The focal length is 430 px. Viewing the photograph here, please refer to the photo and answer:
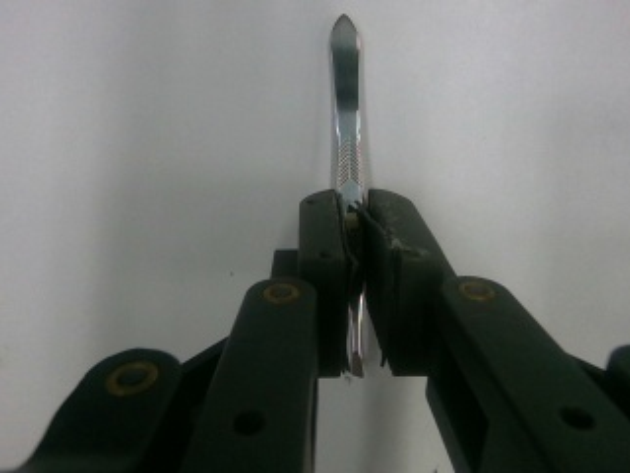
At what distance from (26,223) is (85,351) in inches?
1.47

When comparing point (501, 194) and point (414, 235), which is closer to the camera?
point (414, 235)

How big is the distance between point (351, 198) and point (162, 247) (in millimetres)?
51

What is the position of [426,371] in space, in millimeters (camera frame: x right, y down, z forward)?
(22, 26, 83)

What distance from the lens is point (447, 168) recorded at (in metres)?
0.107

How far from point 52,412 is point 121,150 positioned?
0.073 meters

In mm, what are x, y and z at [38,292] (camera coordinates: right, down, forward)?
(-73, 15, 113)

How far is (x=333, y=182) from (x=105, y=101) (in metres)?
0.063

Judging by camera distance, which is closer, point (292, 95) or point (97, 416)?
point (97, 416)

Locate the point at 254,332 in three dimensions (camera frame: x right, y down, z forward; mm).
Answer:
(-9, 14, 65)

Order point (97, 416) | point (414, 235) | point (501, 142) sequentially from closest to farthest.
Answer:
point (97, 416), point (414, 235), point (501, 142)

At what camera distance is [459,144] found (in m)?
0.107

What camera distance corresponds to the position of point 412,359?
8.3 cm

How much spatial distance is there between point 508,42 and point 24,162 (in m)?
0.128

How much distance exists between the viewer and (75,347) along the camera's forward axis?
0.113m

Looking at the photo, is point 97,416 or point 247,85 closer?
point 97,416

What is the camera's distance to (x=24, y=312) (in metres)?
0.114

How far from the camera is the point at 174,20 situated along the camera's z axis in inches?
4.29

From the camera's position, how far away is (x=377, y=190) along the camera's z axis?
10.2 cm

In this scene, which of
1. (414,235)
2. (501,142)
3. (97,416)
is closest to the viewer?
(97,416)

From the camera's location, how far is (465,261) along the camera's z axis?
0.354 ft

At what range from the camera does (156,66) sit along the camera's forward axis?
0.110 m

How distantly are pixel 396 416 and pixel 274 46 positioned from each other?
3.94 inches
